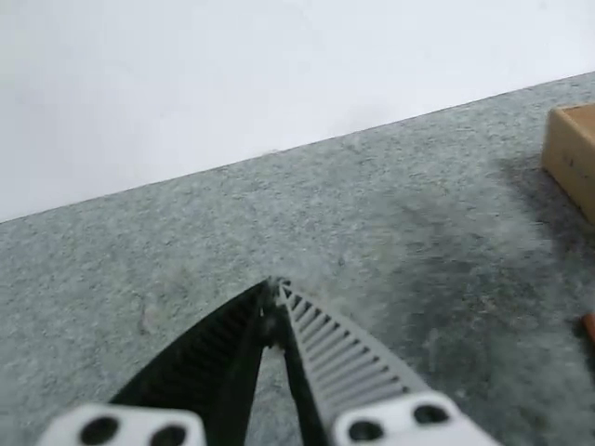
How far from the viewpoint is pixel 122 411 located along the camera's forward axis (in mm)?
74

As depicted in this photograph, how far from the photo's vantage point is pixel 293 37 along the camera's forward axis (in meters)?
0.406

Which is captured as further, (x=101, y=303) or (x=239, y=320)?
(x=101, y=303)

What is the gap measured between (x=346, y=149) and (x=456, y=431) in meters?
0.384

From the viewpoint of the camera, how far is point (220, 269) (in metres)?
0.323

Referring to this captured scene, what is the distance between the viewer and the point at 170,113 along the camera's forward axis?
0.430 m

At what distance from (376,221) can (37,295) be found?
11.01 inches

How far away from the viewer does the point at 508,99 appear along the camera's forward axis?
1.497 ft

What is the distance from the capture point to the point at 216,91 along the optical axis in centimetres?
42.4

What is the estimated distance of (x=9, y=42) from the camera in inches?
14.50

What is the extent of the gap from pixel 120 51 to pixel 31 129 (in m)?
0.123

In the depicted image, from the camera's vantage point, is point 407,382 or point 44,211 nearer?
point 407,382

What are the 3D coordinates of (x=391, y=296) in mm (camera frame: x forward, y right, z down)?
(269, 60, 46)

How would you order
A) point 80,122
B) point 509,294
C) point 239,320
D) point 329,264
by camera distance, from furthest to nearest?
1. point 80,122
2. point 329,264
3. point 509,294
4. point 239,320

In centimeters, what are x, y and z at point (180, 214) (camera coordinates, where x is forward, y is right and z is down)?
(39.7, -11.1, -1.0)

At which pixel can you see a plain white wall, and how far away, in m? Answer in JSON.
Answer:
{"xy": [233, 75], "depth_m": 0.418}

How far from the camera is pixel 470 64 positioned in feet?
1.474

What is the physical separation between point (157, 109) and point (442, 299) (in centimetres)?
32.7
